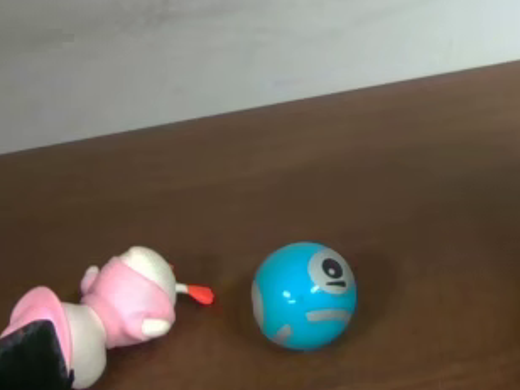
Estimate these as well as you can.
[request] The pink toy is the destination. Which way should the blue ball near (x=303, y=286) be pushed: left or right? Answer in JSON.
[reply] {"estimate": "left"}
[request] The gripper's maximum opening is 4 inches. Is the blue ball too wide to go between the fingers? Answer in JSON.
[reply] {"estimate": false}
